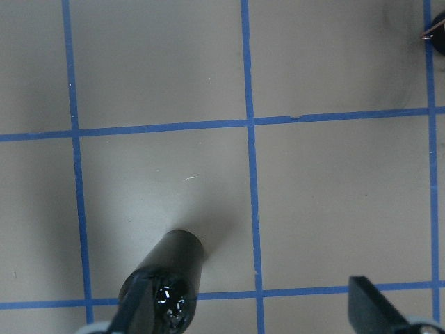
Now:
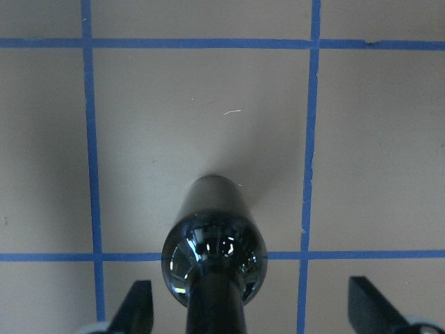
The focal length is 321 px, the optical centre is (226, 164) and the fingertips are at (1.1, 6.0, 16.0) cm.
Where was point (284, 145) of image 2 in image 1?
[233, 202]
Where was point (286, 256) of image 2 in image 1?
[243, 295]
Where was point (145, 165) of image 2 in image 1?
[123, 225]
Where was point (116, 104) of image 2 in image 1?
[99, 178]
